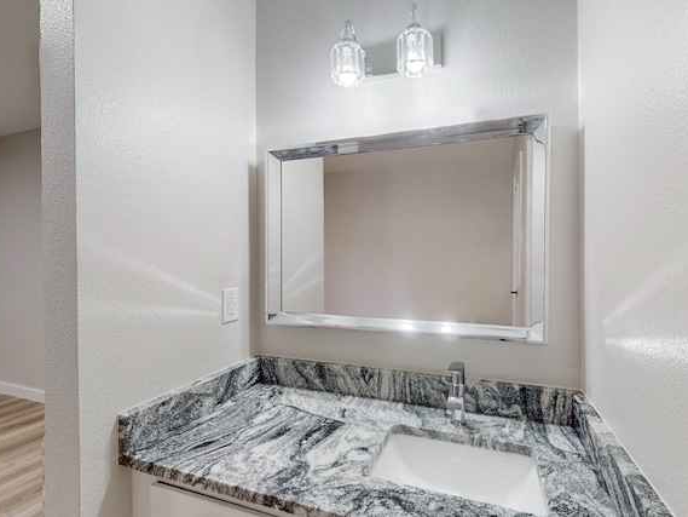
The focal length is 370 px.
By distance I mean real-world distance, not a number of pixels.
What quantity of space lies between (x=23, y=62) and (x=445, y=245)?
2.74m

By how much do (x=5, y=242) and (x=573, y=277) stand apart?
4527mm

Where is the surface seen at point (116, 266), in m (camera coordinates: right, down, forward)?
(-0.54, 0.02, 0.89)

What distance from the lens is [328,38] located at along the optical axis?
1302 millimetres

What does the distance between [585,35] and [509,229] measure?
54 centimetres

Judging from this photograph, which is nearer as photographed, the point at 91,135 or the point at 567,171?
the point at 91,135

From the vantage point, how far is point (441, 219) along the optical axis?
1151mm

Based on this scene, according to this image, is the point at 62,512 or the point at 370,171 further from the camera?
the point at 370,171

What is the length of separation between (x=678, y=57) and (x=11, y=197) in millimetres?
4604

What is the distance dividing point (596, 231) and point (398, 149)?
2.04 ft

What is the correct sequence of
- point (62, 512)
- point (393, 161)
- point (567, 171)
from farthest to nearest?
point (393, 161)
point (567, 171)
point (62, 512)

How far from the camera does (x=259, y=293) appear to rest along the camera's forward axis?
1407 mm

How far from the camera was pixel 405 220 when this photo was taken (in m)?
1.19

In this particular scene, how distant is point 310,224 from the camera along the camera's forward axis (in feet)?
4.41

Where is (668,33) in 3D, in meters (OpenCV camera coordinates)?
(0.48, -0.33, 0.52)

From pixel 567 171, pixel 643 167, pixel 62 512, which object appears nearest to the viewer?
pixel 643 167

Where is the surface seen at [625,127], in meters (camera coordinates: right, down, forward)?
(0.54, -0.25, 0.68)

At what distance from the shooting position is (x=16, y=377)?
11.5 ft

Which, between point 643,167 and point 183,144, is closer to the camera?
point 643,167

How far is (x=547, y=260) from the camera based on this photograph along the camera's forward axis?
1.04 meters

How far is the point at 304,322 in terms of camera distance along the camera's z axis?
1319mm

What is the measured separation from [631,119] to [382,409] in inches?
37.8

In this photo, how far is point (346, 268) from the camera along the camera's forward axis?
1.27 metres
